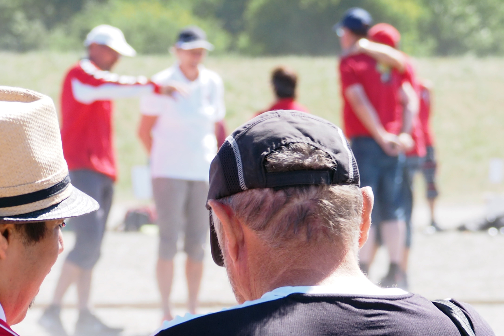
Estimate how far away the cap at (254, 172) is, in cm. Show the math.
Opposite edges: (209, 175), (356, 159)
Physical span ≈ 17.6 cm
Apparent span = √((356 - 209)² + (175 - 159)²) = 148 px
Focal length ≈ 4650 px
Depth = focal length × physical span / apparent span = 4650 × 17.6 / 148 = 553.0 cm
